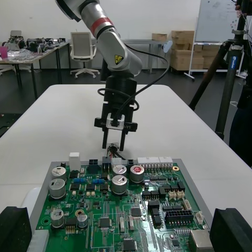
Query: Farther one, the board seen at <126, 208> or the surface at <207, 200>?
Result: the surface at <207, 200>
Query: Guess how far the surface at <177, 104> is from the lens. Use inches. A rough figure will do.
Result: 38 in
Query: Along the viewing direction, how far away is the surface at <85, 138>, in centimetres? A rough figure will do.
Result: 65 cm
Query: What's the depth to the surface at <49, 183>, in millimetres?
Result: 257 mm
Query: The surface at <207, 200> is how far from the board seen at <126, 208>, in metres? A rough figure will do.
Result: 0.28 m
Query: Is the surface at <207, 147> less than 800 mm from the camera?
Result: yep
